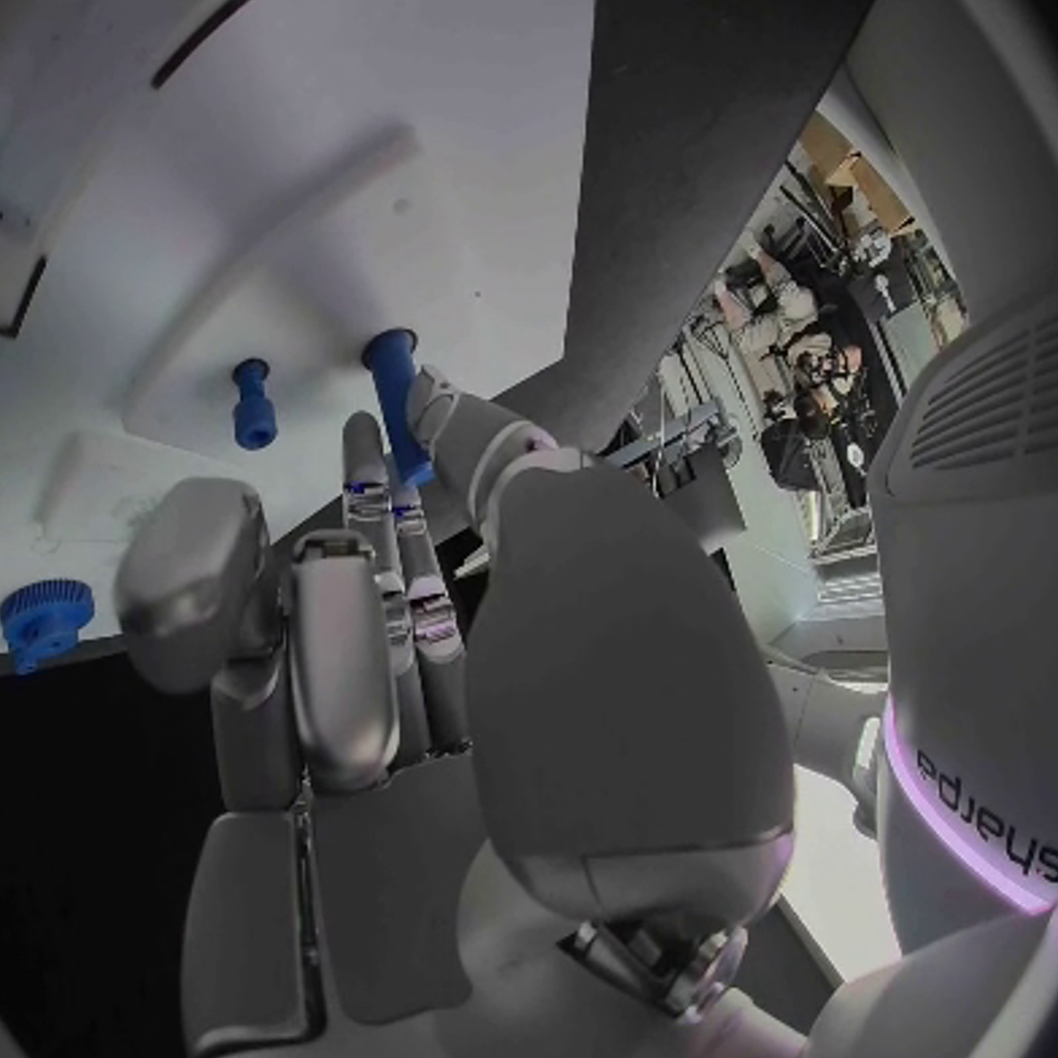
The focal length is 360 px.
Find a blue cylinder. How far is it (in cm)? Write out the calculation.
Pixel: (252, 419)
Opposite edges: (253, 360), (257, 449)
Size in the image = sqrt((257 - 253)^2 + (449 - 360)^2) = 89 px
Actual size ≈ 2.3 cm
Depth = focal length * actual size / size in the image = 360 * 2.3 / 89 = 9.3 cm
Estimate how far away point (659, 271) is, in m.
0.185
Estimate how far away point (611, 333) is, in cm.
23.6
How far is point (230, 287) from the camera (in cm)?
7.1
